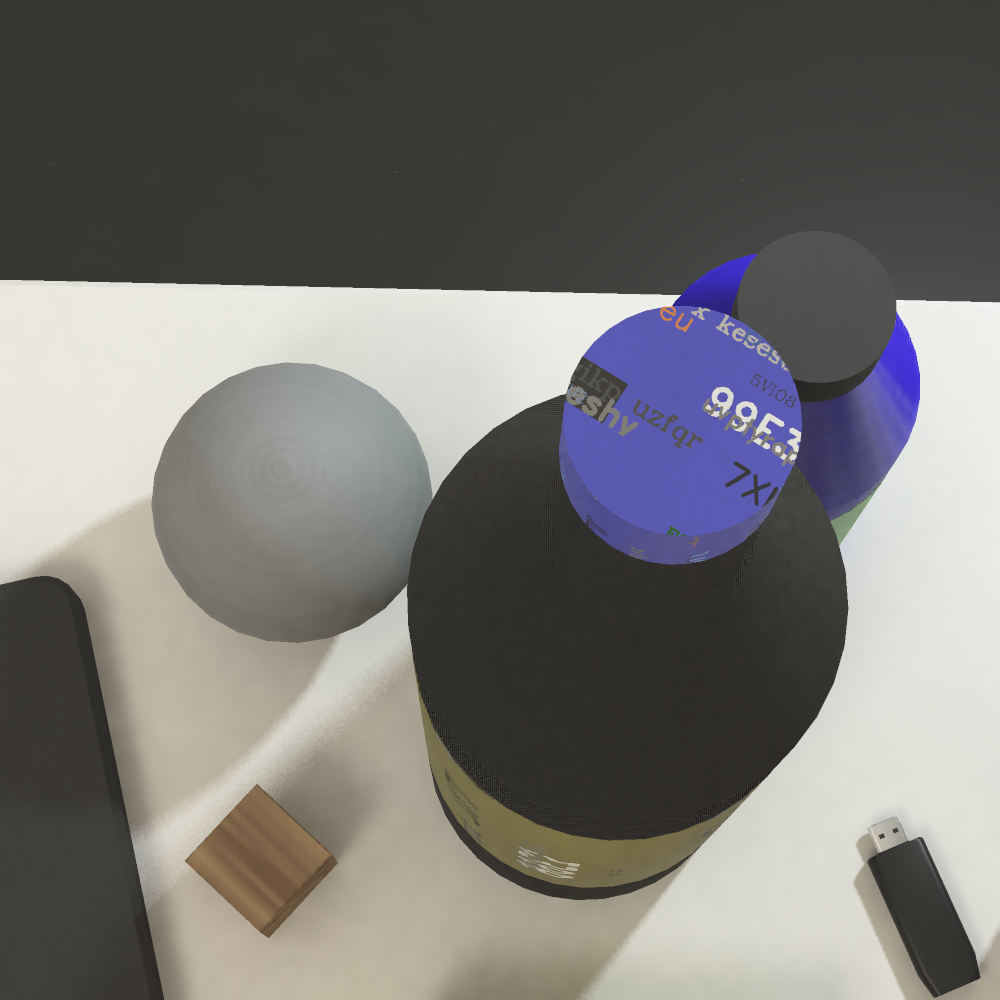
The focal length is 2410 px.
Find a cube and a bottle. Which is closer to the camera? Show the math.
Cube: pixel (262, 861), depth ≈ 56.3 cm
Bottle: pixel (625, 608), depth ≈ 34.6 cm
Compare the depths: 34.6 < 56.3
Answer: bottle
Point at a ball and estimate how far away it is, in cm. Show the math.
Pixel: (291, 502)
Opposite edges: (249, 635), (328, 368)
Span in the image = sqrt((328 - 249)^2 + (635 - 368)^2) = 278 px
Physical span ≈ 6.5 cm
Distance = focal length * physical span / span in the image = 2410 * 6.5 / 278 = 56.3 cm
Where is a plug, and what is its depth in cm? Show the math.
Pixel: (921, 909)
Opposite edges: (882, 821), (957, 987)
Span in the image = sqrt((957 - 882)^2 + (987 - 821)^2) = 182 px
Physical span ≈ 4.3 cm
Distance = focal length * physical span / span in the image = 2410 * 4.3 / 182 = 56.9 cm
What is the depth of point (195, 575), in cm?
55.4
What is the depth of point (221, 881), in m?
0.562
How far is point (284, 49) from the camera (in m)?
1.340
